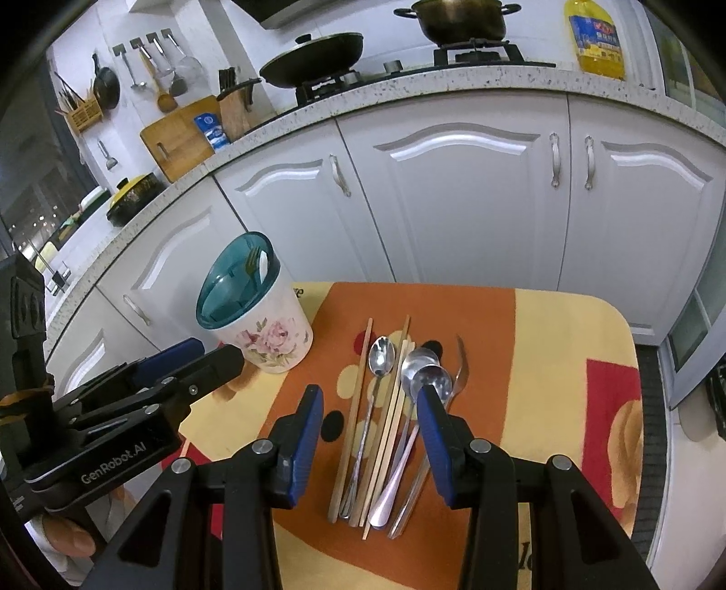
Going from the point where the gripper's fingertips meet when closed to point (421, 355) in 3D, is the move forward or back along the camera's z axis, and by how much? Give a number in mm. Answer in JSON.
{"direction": "forward", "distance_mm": 147}

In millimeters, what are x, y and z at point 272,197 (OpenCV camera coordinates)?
(-257, -343, 686)

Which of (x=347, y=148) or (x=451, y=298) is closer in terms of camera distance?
(x=451, y=298)

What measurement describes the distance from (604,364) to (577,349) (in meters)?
0.037

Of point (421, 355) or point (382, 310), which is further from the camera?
point (382, 310)

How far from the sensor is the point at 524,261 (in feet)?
1.836

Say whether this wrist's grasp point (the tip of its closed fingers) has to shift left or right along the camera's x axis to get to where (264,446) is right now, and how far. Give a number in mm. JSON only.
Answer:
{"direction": "left", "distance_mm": 33}

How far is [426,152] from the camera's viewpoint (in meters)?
0.458

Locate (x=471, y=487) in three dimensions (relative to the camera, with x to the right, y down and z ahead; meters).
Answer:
(0.030, 0.047, 0.066)

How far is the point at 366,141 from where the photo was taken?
48.0cm

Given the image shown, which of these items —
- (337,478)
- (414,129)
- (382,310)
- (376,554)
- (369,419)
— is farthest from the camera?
(414,129)

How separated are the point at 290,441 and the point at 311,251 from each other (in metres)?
0.787

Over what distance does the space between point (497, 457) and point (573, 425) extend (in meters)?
0.201

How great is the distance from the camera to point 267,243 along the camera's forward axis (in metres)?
0.291

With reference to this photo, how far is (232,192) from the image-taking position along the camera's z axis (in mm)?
711

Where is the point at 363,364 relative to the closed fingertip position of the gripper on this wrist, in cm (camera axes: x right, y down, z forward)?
(-0.3, 1.0, 18.1)

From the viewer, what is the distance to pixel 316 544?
0.196 meters

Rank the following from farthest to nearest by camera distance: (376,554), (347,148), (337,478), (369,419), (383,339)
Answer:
(347,148), (383,339), (369,419), (337,478), (376,554)

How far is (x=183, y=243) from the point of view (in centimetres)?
63.8

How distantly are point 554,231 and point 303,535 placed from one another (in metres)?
0.654

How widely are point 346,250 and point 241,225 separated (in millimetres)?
374

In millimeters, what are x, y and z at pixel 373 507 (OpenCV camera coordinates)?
(7, 163, 208)

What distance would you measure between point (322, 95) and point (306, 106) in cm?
29.8

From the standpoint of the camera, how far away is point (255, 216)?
76.9 centimetres

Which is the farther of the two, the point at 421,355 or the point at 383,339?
the point at 383,339

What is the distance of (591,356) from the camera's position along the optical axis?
0.221 meters

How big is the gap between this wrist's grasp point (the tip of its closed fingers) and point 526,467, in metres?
0.079
